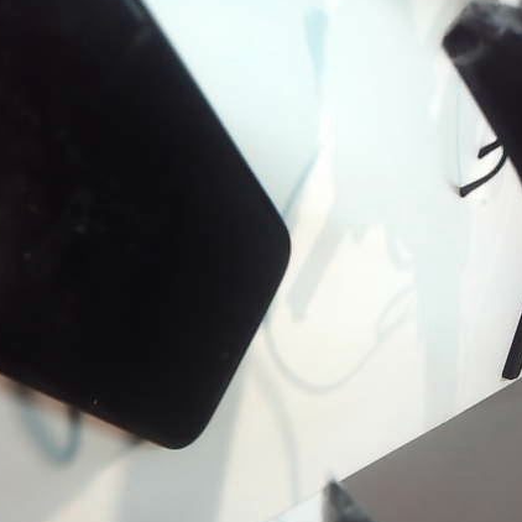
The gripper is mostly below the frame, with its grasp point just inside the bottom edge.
| fingertips to the black phone | 6cm |
